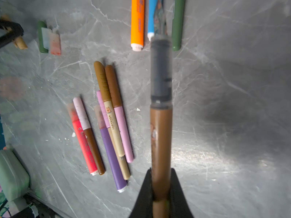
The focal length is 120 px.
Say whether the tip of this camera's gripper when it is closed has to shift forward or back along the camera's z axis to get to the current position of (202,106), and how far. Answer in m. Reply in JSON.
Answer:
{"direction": "forward", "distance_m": 0.034}

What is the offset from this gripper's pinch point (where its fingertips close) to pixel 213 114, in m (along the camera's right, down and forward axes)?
(0.063, -0.042, 0.029)

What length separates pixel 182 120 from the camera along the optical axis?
144 mm

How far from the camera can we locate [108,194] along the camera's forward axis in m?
0.239

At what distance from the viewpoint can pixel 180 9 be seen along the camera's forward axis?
125mm

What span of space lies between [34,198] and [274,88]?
2.090 feet

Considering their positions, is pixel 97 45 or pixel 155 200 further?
pixel 97 45

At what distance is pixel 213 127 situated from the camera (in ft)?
0.413

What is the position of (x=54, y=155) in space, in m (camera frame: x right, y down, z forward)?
(-0.222, 0.107, 0.337)

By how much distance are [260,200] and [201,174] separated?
0.185 feet

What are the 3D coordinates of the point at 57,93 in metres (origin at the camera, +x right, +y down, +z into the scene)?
(-0.193, -0.033, 0.297)

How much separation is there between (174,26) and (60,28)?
24.7 centimetres

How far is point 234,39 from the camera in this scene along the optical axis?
106 millimetres

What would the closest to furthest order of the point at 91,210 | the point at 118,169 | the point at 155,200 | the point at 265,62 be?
1. the point at 155,200
2. the point at 265,62
3. the point at 118,169
4. the point at 91,210

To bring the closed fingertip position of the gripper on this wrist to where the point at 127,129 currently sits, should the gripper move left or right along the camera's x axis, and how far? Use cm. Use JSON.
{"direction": "left", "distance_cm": 3.6}

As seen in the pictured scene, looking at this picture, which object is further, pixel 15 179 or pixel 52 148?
pixel 15 179

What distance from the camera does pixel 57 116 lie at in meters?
0.308

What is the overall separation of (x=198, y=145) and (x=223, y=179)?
41 mm

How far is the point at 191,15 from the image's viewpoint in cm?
12.4

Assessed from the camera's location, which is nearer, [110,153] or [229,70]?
[229,70]

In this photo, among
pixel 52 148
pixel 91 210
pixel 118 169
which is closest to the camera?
pixel 118 169

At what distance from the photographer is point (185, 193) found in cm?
15.4

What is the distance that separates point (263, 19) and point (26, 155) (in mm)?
621

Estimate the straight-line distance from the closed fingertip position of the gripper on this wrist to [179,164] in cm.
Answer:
6.9

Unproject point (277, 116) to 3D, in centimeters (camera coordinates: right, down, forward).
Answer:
(11.7, 0.7, 9.5)

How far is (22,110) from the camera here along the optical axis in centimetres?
41.7

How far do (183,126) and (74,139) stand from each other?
0.240 metres
